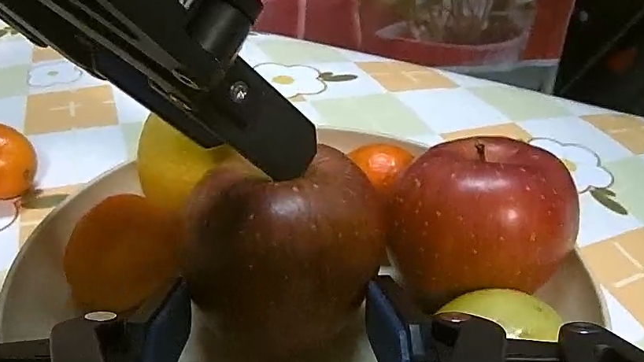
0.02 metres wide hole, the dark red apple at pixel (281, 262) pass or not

No.

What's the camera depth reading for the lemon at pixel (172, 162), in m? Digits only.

0.201

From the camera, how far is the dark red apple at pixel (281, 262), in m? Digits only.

0.127

